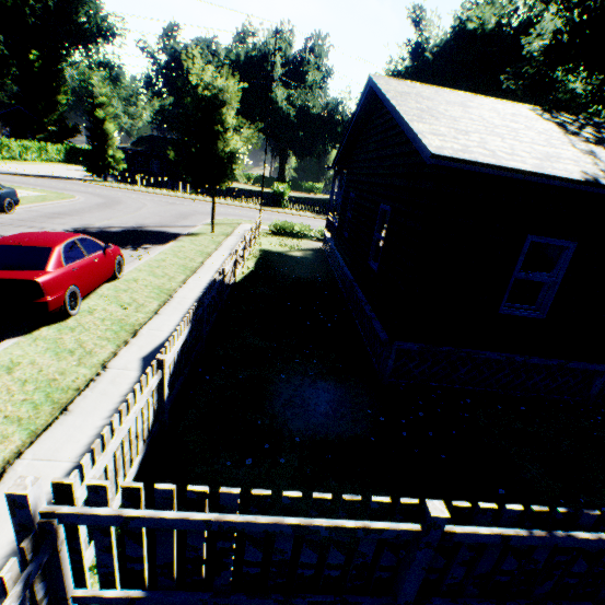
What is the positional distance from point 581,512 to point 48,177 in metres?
42.6

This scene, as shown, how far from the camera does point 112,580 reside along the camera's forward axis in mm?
2955

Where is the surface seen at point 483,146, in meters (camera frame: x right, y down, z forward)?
(2.84, -2.44, 5.56)

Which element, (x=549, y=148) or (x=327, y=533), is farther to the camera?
(x=549, y=148)

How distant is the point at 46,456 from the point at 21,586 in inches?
103

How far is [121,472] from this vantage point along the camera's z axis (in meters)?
4.02

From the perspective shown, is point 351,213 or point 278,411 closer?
point 278,411

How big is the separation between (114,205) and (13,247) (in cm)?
1916

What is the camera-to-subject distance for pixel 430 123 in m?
6.27

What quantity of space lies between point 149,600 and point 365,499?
2.77 metres

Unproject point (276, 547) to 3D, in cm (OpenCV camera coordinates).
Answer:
(-22, 210, 289)

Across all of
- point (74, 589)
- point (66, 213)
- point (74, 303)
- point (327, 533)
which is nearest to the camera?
point (327, 533)

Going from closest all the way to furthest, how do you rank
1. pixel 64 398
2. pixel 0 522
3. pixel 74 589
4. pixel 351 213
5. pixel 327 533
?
pixel 327 533
pixel 74 589
pixel 0 522
pixel 64 398
pixel 351 213

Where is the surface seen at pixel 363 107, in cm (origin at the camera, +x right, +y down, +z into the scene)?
(198, -619, 1153)

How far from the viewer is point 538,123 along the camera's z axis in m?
8.34

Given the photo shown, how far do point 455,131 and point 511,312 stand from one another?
3661 mm

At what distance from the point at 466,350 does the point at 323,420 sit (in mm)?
3464

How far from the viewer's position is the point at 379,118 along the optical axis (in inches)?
425

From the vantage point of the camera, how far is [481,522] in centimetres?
288

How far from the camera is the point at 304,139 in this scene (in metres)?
51.6

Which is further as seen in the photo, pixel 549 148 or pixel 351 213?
pixel 351 213

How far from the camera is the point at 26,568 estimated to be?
2.49 meters

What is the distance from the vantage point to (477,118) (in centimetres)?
742
